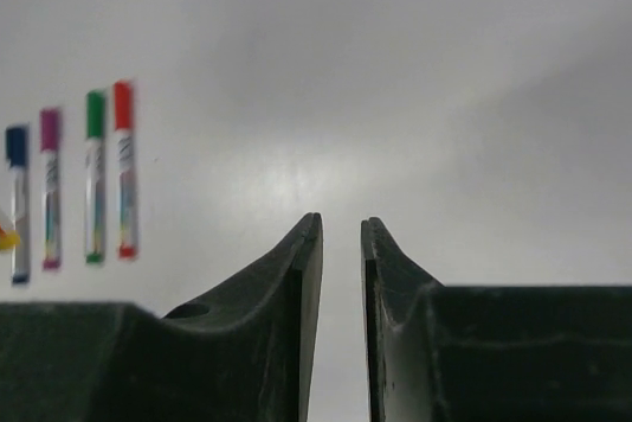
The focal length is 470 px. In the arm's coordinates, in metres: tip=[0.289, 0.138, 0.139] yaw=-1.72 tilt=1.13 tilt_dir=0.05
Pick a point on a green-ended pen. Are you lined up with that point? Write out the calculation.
Green-ended pen: at (95, 98)
Spot straight below the gripper: (443, 243)
Gap right in the picture: about -0.282 m
Gap up in the picture: about 0.121 m
Picture right, in the arm's axes = (cos(yaw), sin(yaw)) = (cos(-1.72), sin(-1.72)) = (-0.149, -0.989)
Picture up, in the arm's axes = (-sin(yaw), cos(yaw)) = (0.989, -0.149)
Move = gap right * picture right + gap up * picture up = -0.282 * (-0.149, -0.989) + 0.121 * (0.989, -0.149) = (0.162, 0.261) m
Target = tip + move = (0.289, 0.138) + (0.162, 0.261) = (0.451, 0.399) m
Length of the move = sqrt(0.162^2 + 0.261^2) = 0.307 m
Lined up (within 0.02 m)? 0.307 >= 0.02, so no
